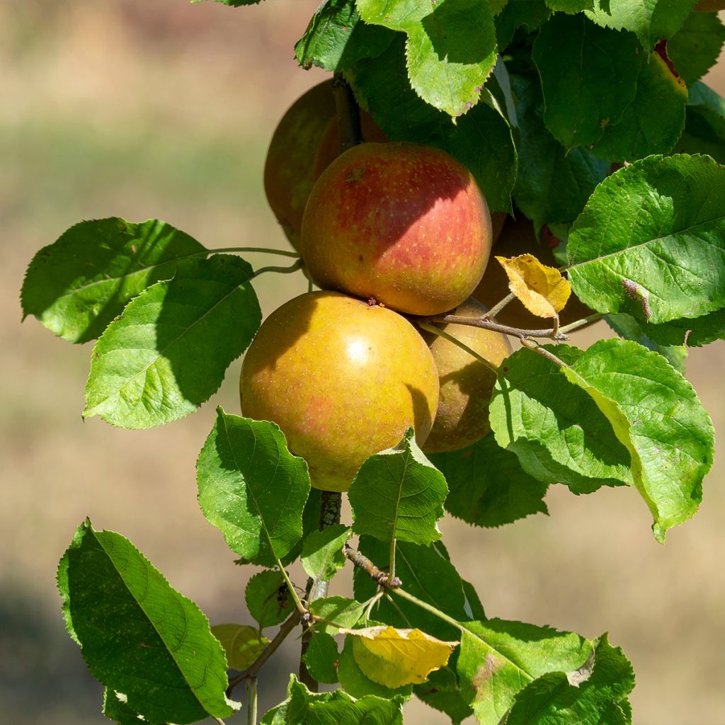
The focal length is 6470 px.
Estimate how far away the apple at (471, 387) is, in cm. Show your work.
Endpoints: (466, 303), (469, 446)
Real size ≈ 5.0 cm
Size in pixels = √((469 − 466)² + (446 − 303)²) = 143 px
Distance = focal length × real size ÷ size in pixels = 6470 × 5.0 ÷ 143 = 226.2 cm
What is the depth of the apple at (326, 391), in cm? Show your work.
Endpoints: (337, 292), (337, 492)
Real size ≈ 6.9 cm
Size in pixels = 492 − 292 = 200 px
Distance = focal length × real size ÷ size in pixels = 6470 × 6.9 ÷ 200 = 223.2 cm
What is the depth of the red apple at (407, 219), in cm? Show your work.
Endpoints: (301, 229), (492, 229)
Real size ≈ 6.6 cm
Size in pixels = 492 − 301 = 191 px
Distance = focal length × real size ÷ size in pixels = 6470 × 6.6 ÷ 191 = 223.6 cm
